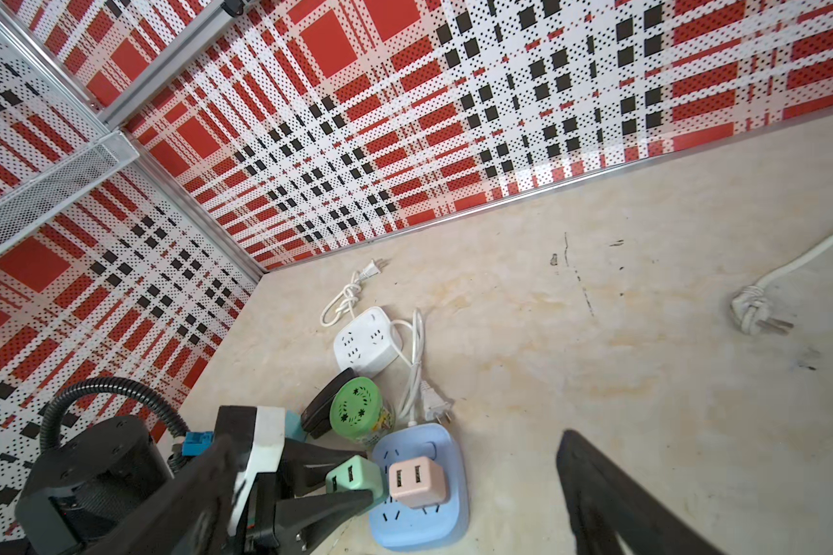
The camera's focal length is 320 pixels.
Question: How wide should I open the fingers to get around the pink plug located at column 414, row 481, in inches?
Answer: ~2.0 inches

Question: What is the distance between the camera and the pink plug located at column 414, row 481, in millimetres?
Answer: ~276 millimetres

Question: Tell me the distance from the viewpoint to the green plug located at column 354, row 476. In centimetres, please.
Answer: ~28.0 centimetres

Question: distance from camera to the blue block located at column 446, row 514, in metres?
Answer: ~0.290 metres

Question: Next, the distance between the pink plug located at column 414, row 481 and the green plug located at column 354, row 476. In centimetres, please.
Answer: ~5.2 centimetres

